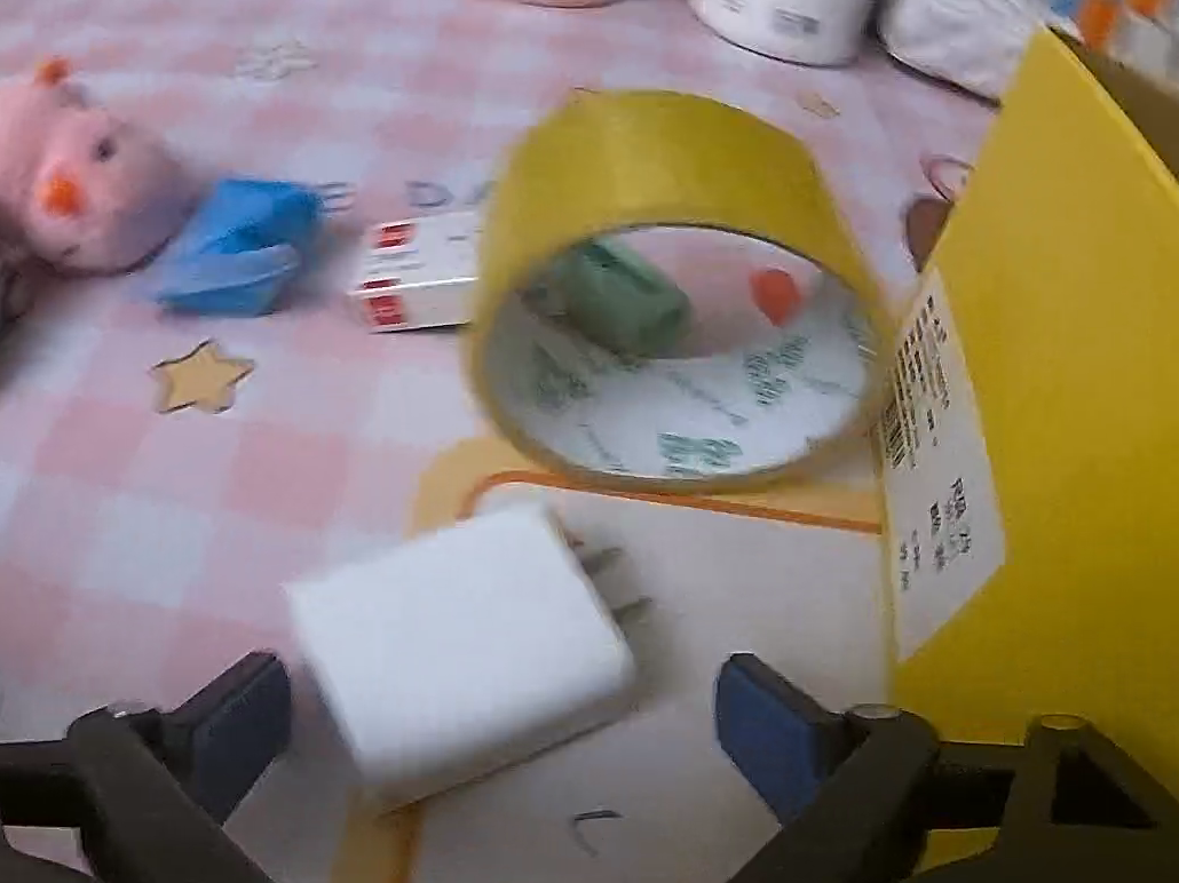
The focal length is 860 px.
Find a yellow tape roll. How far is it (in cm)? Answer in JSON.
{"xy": [678, 300], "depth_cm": 22.8}
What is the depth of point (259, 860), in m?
0.142
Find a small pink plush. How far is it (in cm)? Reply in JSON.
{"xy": [70, 174], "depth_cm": 20.4}
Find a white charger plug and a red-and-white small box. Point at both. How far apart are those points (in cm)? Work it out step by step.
White charger plug: at (459, 637), depth ≈ 15.0 cm
Red-and-white small box: at (414, 270), depth ≈ 21.7 cm
Offset across the image ≈ 8.2 cm
Depth offset = 21.7 − 15.0 = 6.7 cm
Total distance = √(offset across the image² + depth offset²) = √(8.2² + 6.7²) = 10.6 cm
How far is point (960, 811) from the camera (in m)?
0.079
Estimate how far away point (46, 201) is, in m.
0.205
